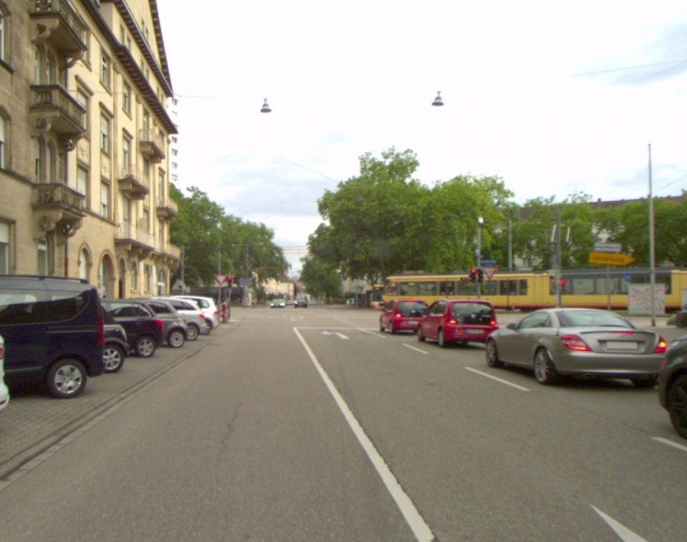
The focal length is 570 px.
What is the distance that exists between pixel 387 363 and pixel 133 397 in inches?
271

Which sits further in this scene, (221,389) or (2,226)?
(2,226)

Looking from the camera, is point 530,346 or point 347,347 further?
point 347,347

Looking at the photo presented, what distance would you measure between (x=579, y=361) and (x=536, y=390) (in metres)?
1.30

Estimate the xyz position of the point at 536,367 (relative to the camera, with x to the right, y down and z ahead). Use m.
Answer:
(3.16, 1.69, 10.40)

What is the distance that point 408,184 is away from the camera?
74593 millimetres

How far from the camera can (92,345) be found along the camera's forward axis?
806 centimetres

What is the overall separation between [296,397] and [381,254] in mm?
70809

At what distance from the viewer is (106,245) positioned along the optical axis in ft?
92.2

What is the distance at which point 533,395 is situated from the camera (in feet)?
32.5

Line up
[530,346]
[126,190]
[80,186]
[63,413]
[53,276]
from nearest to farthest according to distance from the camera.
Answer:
[63,413]
[530,346]
[53,276]
[80,186]
[126,190]

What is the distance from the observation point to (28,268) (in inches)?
744

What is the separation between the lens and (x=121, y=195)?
31.5 meters

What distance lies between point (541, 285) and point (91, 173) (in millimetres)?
37869

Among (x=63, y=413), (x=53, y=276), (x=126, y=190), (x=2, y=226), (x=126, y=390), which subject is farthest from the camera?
(x=126, y=190)

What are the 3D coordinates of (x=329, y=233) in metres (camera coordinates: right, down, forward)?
(-2.71, -4.87, 77.54)

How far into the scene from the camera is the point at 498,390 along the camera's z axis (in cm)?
1034

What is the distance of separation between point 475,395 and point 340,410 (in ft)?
8.59

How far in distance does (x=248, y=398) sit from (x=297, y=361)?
553cm

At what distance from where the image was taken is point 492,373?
1241 centimetres

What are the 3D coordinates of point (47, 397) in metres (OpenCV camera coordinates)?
(-4.82, 2.05, 8.37)

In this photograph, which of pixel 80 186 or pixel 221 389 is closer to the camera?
pixel 221 389

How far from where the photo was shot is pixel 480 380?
11447 millimetres
